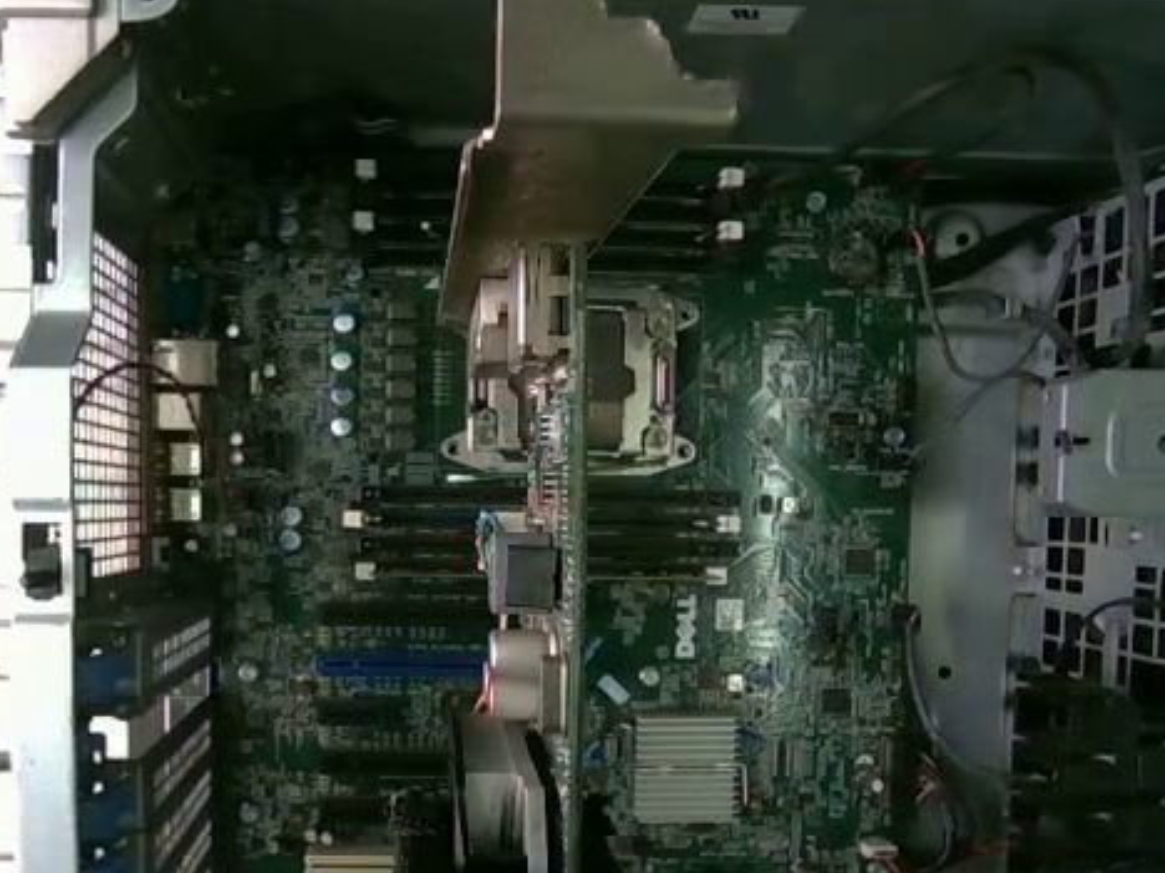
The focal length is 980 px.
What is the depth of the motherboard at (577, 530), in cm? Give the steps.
Actual size ~ 30.1 cm
Endpoints: (171, 535), (907, 526)
Size in the image = sqrt((907 - 171)**2 + (535 - 526)**2) = 736 px
Depth = focal length * actual size / size in the image = 980 * 30.1 / 736 = 40.1 cm
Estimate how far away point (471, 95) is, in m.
0.342
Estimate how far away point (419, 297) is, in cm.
39.6
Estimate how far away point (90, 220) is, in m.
0.261
